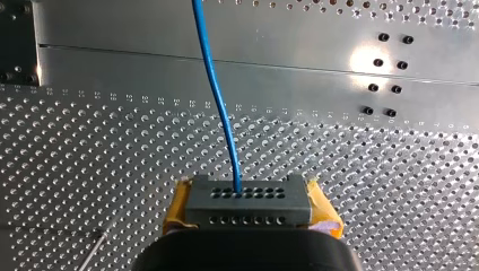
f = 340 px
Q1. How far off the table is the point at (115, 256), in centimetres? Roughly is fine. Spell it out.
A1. Zero centimetres

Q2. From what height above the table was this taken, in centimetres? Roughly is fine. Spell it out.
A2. Forty-three centimetres

